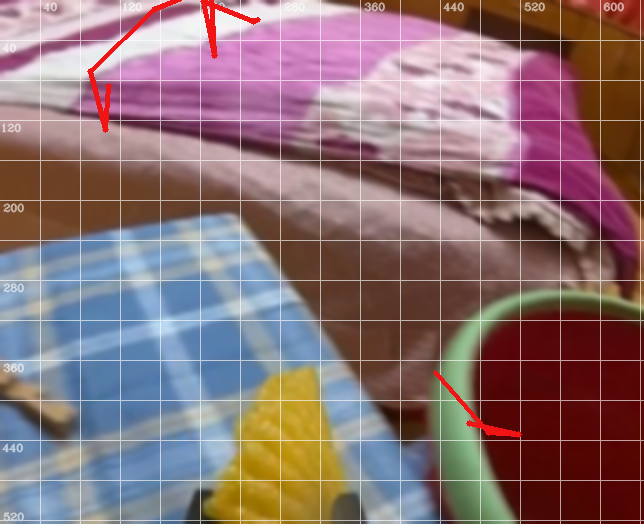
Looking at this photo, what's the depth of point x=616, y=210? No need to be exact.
61 centimetres
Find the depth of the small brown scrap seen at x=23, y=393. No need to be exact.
22 centimetres
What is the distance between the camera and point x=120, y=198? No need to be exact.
76 centimetres
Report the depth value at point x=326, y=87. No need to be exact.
76 centimetres
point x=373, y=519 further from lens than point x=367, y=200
No
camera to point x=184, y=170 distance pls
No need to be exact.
72 centimetres
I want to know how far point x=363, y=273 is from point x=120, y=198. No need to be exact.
38 centimetres
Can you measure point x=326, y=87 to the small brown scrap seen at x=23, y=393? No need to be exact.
65 centimetres
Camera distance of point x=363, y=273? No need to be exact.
67 centimetres
